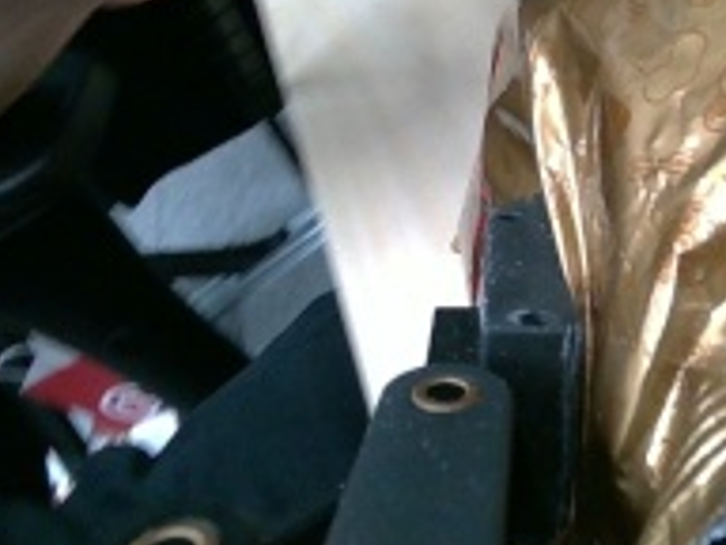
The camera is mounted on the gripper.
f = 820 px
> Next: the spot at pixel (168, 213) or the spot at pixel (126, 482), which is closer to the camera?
the spot at pixel (126, 482)
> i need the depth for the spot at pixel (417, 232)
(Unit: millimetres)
281mm
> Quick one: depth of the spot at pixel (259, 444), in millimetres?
344mm
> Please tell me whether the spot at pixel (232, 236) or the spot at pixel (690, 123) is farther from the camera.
the spot at pixel (232, 236)
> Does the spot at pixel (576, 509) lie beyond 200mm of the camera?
no
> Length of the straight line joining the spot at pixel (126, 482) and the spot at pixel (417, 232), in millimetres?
184mm
